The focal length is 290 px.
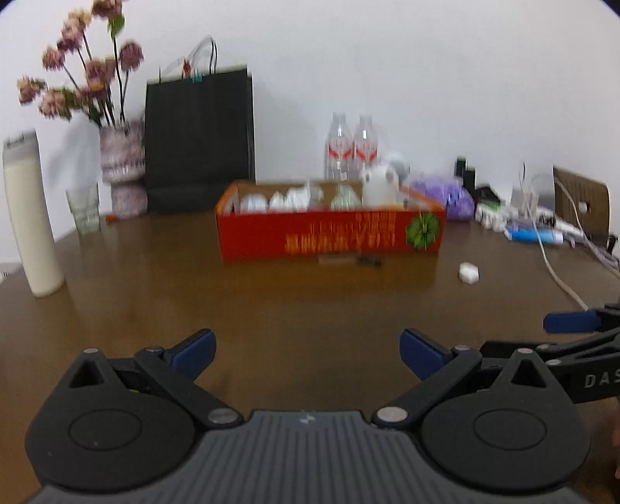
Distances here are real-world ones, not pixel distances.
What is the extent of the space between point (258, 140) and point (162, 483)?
73.2cm

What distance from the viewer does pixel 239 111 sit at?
53.8 centimetres

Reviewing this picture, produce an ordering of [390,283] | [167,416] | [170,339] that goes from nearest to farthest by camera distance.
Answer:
[167,416] < [170,339] < [390,283]

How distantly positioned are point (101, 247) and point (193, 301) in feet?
0.99

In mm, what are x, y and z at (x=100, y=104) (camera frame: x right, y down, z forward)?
(-474, -355, 459)

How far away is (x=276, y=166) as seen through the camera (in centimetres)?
70.7

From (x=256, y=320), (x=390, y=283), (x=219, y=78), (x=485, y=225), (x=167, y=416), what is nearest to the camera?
(x=167, y=416)

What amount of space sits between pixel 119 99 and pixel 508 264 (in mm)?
921

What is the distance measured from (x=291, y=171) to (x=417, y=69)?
1.489ft

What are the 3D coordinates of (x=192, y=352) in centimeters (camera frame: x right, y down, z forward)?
(-4.9, 3.9, 11.1)

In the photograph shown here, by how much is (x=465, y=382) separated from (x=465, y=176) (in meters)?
0.75

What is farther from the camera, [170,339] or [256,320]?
[256,320]

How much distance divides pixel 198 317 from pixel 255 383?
0.10 metres

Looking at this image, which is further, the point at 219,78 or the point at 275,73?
the point at 275,73

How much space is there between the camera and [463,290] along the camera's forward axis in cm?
31.4

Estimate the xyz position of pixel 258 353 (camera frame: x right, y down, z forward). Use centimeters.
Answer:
(-4.1, 7.6, 22.6)

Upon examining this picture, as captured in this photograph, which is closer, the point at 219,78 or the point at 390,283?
the point at 390,283

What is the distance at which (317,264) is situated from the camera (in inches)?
14.77

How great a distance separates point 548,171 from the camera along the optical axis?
0.75 metres

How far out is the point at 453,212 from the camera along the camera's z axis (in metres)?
0.58

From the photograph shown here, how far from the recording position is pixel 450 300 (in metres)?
0.29

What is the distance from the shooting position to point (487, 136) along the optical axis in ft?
2.29

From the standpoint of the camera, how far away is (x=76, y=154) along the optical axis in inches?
24.29
